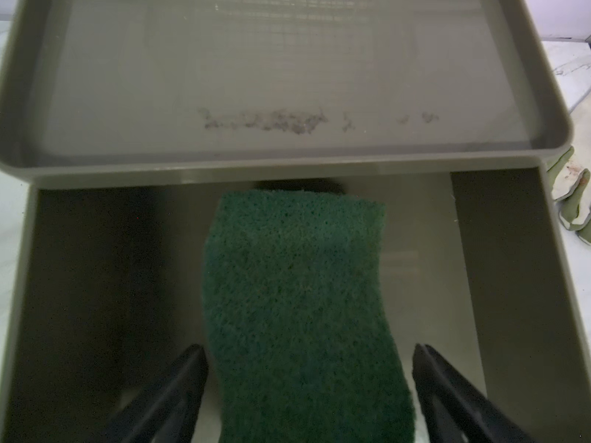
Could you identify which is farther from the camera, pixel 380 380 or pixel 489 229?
pixel 489 229

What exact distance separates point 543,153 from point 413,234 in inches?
2.76

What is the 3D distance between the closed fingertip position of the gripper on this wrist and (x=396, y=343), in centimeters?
6.3

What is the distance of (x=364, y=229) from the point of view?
0.097m

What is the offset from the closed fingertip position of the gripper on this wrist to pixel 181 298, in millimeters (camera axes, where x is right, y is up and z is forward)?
(-66, 12, 39)

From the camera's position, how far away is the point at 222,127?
0.296ft

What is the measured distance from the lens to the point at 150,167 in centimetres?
7.9

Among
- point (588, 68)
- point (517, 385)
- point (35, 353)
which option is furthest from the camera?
point (588, 68)

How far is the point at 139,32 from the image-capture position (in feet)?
0.326

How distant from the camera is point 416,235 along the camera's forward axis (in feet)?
0.474

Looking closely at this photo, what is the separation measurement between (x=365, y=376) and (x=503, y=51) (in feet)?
0.463

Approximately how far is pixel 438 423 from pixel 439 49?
5.34 inches

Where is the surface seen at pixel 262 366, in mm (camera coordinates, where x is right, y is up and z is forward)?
(-11, -47, 88)

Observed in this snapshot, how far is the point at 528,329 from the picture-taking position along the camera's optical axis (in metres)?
0.104

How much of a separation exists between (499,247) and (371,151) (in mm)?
87

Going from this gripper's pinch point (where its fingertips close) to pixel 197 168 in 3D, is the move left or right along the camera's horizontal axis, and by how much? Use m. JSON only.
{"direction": "left", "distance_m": 0.037}

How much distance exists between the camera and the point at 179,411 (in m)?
0.083

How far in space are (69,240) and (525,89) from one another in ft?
0.628

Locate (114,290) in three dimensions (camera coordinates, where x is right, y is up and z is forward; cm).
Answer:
(-8.5, -3.0, 12.4)

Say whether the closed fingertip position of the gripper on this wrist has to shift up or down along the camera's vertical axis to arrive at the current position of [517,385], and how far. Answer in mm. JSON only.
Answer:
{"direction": "down", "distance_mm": 23}

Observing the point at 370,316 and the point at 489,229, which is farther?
the point at 489,229

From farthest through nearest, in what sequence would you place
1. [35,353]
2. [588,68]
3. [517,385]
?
1. [588,68]
2. [517,385]
3. [35,353]

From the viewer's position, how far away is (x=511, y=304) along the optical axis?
0.369 feet

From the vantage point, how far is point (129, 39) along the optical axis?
0.322 feet

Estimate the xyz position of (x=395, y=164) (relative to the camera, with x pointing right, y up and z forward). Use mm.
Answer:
(35, 19, 84)
